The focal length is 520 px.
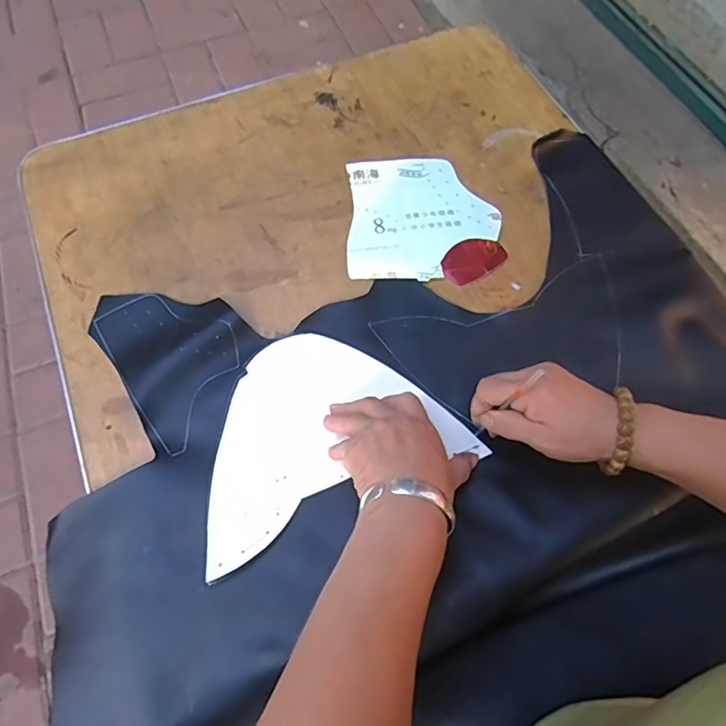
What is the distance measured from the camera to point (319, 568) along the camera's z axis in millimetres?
393

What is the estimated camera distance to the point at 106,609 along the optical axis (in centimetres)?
39.1

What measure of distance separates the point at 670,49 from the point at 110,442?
1437 millimetres

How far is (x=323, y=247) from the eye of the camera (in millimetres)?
525

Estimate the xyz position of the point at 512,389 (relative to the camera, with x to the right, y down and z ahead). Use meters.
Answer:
(0.106, 0.019, 0.365)

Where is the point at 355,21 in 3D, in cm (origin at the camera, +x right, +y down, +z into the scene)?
(-2.5, -107.1, 161.7)

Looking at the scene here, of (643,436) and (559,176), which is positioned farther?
(559,176)

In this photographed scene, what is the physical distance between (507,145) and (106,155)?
45.3cm

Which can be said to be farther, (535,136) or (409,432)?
(535,136)

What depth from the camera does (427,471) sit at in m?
0.349

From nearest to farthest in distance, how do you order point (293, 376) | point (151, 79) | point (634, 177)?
point (293, 376)
point (634, 177)
point (151, 79)

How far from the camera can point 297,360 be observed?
46.3cm

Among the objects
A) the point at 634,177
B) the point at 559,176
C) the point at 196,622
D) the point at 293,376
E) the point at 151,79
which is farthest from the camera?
the point at 151,79

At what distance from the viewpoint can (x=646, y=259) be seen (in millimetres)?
503

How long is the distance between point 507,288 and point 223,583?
36.3cm

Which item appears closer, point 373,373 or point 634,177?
point 373,373

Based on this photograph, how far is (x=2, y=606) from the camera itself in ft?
2.916

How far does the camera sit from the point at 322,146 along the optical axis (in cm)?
59.0

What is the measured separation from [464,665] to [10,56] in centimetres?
198.7

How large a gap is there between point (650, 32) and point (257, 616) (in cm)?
152.4

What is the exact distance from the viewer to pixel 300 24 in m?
1.605

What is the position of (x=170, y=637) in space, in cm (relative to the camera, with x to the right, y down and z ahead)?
(-14.2, 20.2, 38.0)

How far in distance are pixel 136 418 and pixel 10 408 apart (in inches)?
31.01
